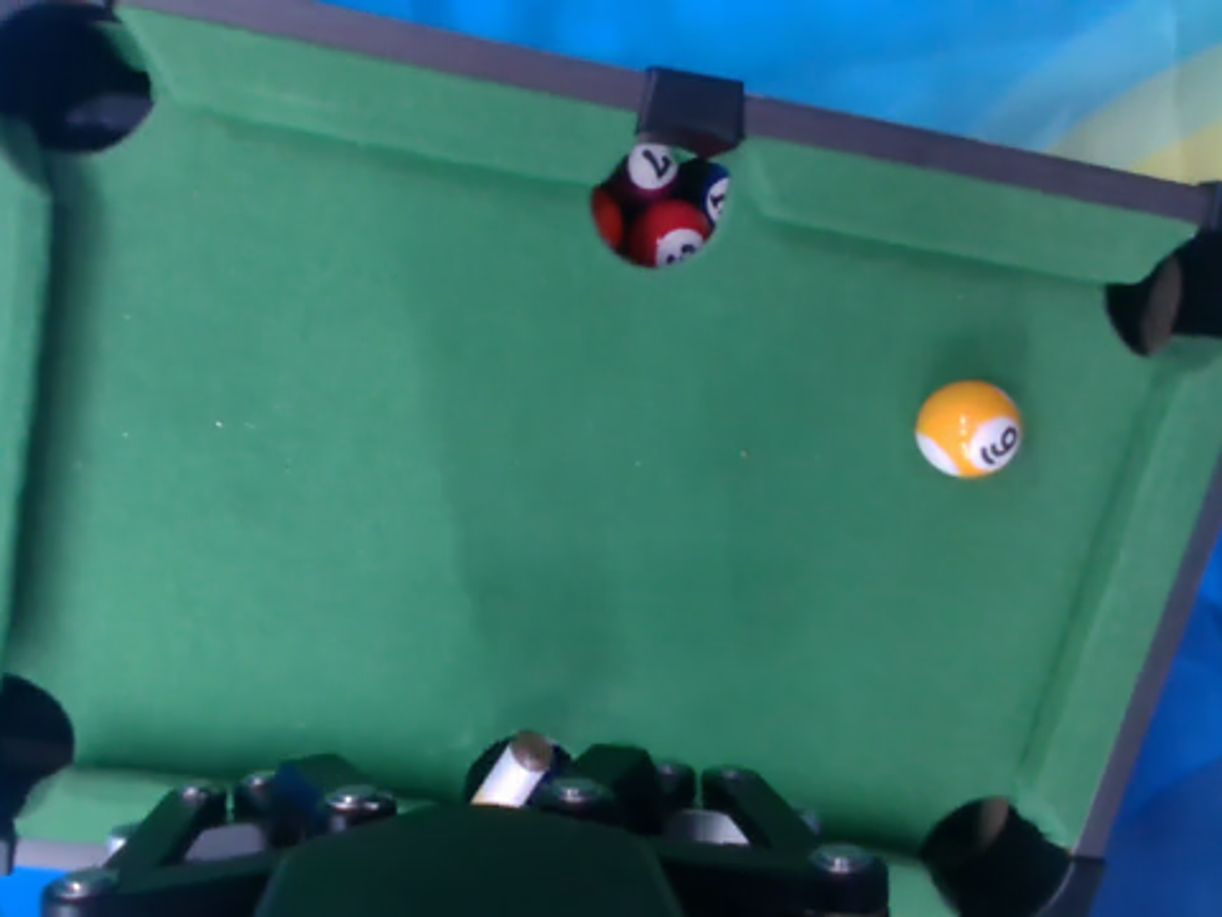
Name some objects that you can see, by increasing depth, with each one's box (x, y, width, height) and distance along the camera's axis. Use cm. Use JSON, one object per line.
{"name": "orange striped billiard ball", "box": [916, 380, 107, 99], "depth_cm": 29.5}
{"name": "red billiard ball", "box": [591, 188, 35, 64], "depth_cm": 31.6}
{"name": "red billiard ball", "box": [606, 143, 74, 68], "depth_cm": 31.6}
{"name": "red billiard ball", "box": [626, 201, 84, 66], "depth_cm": 32.2}
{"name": "red billiard ball", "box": [675, 158, 56, 69], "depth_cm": 32.3}

